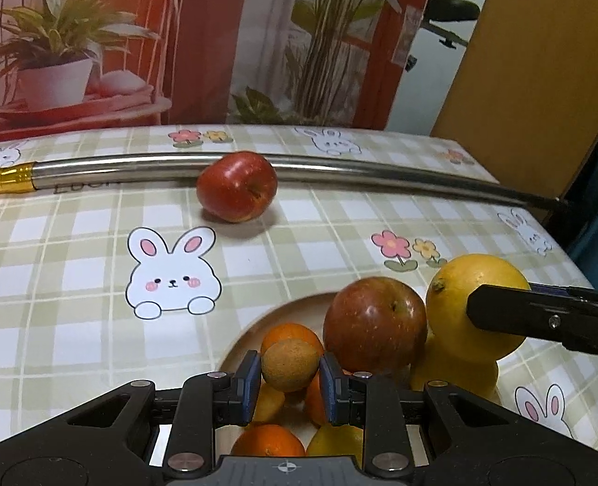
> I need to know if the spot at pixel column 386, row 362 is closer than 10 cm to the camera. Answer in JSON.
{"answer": false}
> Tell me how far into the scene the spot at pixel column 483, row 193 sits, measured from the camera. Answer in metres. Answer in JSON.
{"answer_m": 0.437}
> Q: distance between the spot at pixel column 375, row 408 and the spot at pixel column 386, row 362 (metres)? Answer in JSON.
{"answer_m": 0.097}
